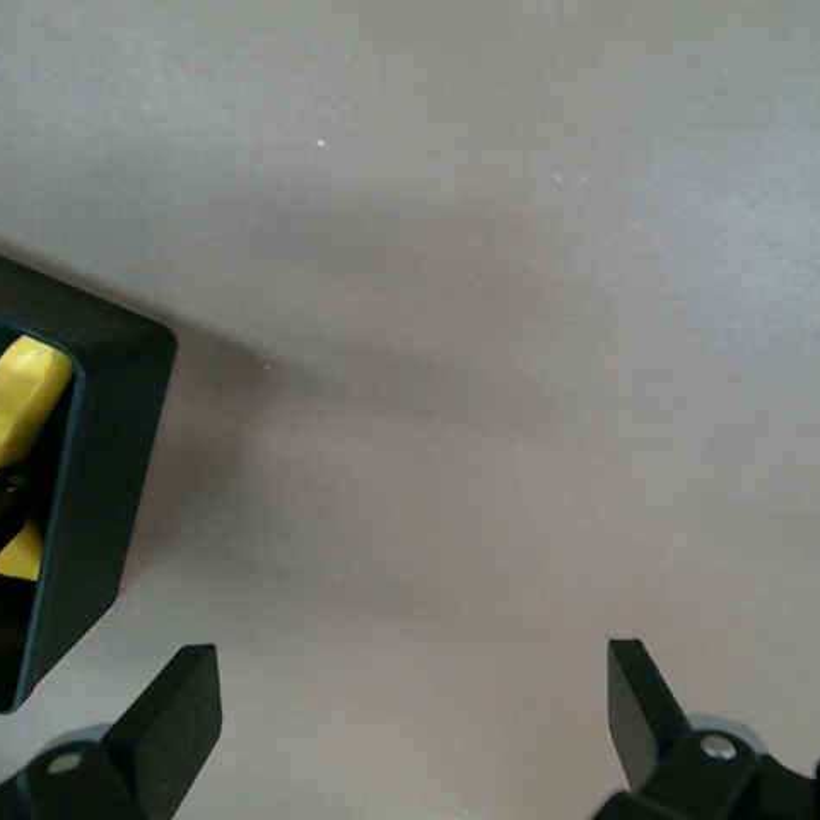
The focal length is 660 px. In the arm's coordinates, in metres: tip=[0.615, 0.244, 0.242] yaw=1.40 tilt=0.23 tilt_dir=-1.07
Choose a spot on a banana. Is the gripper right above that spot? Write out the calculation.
Banana: pixel (11, 404)
Spot straight below the gripper: (511, 408)
Offset right in the image: about -0.292 m
Offset up in the image: about 0.006 m
Image right, in the arm's axes = (cos(yaw), sin(yaw)) = (cos(1.40), sin(1.40)) = (0.170, 0.985)
Image up, in the arm's axes = (-sin(yaw), cos(yaw)) = (-0.985, 0.170)
Move = offset right * image right + offset up * image up = -0.292 * (0.170, 0.985) + 0.006 * (-0.985, 0.170) = (-0.056, -0.287) m
New position = tip + move = (0.615, 0.244) + (-0.056, -0.287) = (0.559, -0.043) m
Length of the move = sqrt((-0.056)^2 + (-0.287)^2) = 0.292 m
Lined up (within 0.02 m)? 0.292 >= 0.02, so no
